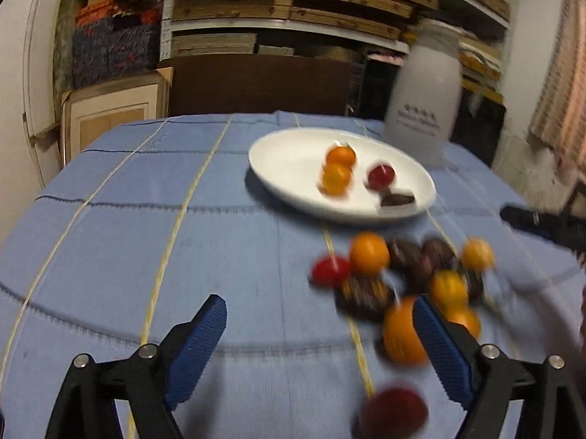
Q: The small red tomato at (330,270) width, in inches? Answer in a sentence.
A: I'd put it at 1.2 in.
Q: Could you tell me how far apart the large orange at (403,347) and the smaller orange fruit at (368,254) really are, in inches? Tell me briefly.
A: approx 3.4 in
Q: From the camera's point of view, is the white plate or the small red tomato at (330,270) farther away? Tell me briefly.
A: the white plate
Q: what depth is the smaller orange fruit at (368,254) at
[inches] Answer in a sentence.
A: The depth is 8.5 in.
